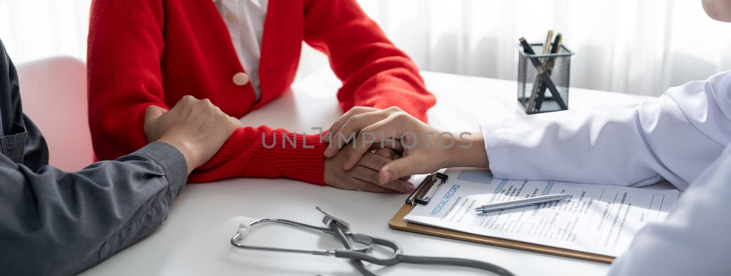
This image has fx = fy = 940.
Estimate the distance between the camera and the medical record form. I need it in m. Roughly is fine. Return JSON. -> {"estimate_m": 1.06}
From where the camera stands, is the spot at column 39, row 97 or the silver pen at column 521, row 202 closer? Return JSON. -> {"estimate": "silver pen at column 521, row 202"}
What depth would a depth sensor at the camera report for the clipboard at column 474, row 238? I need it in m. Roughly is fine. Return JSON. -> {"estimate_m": 1.04}
